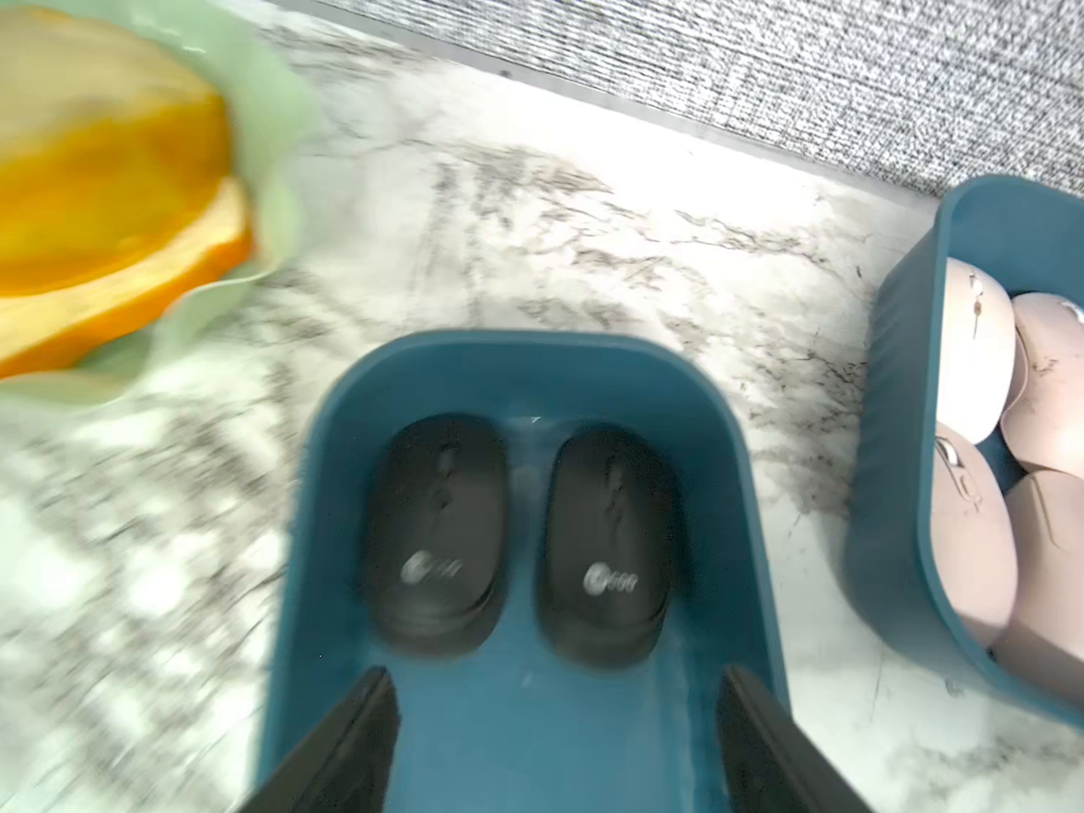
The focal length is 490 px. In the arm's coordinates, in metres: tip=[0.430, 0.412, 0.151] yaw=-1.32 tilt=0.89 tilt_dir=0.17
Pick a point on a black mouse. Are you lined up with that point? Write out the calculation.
Black mouse: at (435, 526)
Spot straight below the gripper: (536, 683)
Offset right in the image ≈ -0.043 m
Offset up in the image ≈ 0.053 m
Image right, in the arm's axes = (cos(yaw), sin(yaw)) = (cos(-1.32), sin(-1.32)) = (0.248, -0.969)
Image up, in the arm's axes = (-sin(yaw), cos(yaw)) = (0.969, 0.248)
Move = offset right * image right + offset up * image up = -0.043 * (0.248, -0.969) + 0.053 * (0.969, 0.248) = (0.041, 0.055) m
New position = tip + move = (0.430, 0.412) + (0.041, 0.055) = (0.471, 0.467) m
Length of the move = sqrt(0.041^2 + 0.055^2) = 0.069 m
Lined up (within 0.02 m)? 0.069 >= 0.02, so no
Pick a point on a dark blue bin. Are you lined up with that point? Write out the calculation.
Dark blue bin: at (556, 766)
Spot straight below the gripper: (536, 683)
Offset right in the image ≈ 0.009 m
Offset up in the image ≈ -0.029 m
Image right, in the arm's axes = (cos(yaw), sin(yaw)) = (cos(-1.32), sin(-1.32)) = (0.248, -0.969)
Image up, in the arm's axes = (-sin(yaw), cos(yaw)) = (0.969, 0.248)
Move = offset right * image right + offset up * image up = 0.009 * (0.248, -0.969) + (-0.029) * (0.969, 0.248) = (-0.026, -0.016) m
New position = tip + move = (0.430, 0.412) + (-0.026, -0.016) = (0.404, 0.396) m
Length of the move = sqrt((-0.026)^2 + (-0.016)^2) = 0.031 m
Lined up (within 0.02 m)? 0.031 >= 0.02, so no
